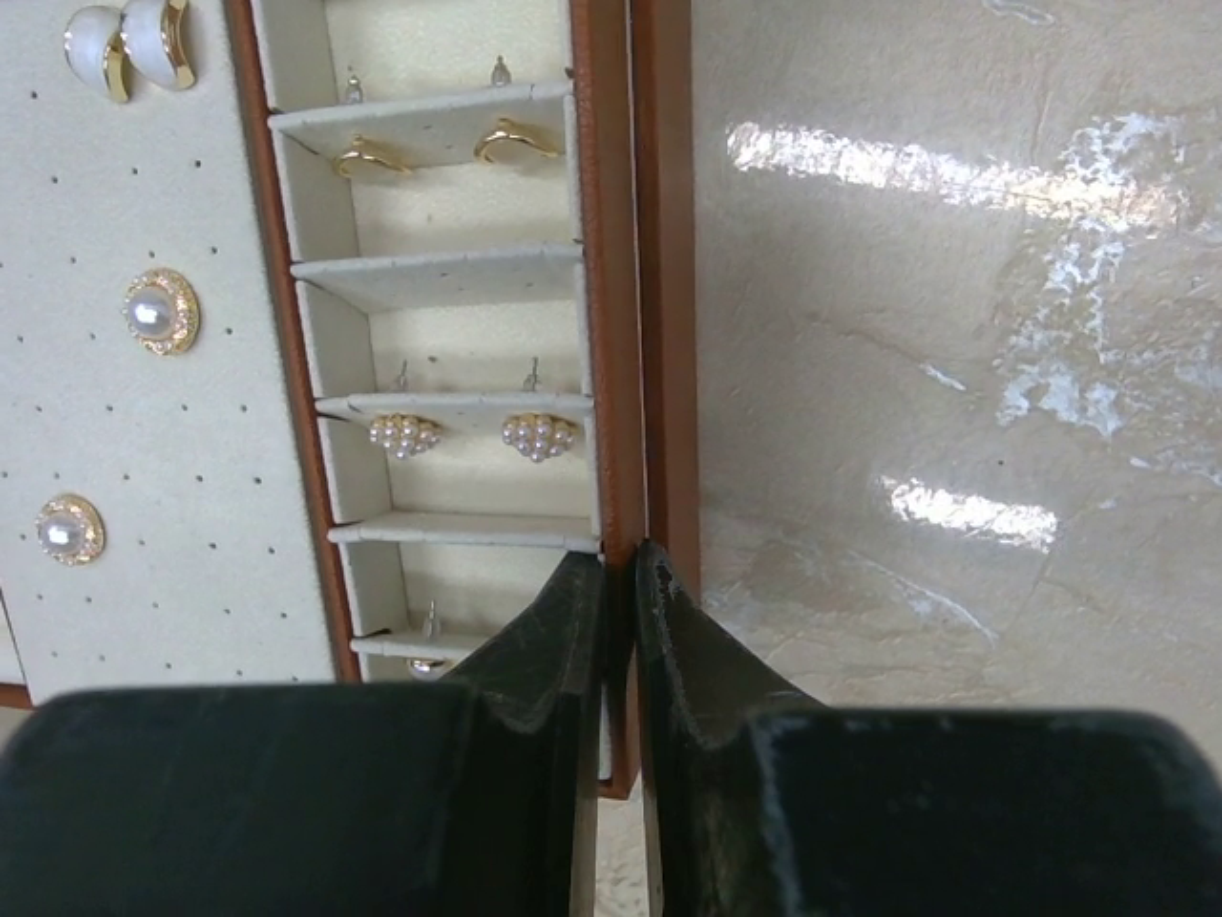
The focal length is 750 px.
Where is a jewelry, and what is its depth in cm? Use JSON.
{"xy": [159, 306], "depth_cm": 14.4}
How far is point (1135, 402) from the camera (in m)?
0.186
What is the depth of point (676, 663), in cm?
8.7
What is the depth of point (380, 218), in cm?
15.4
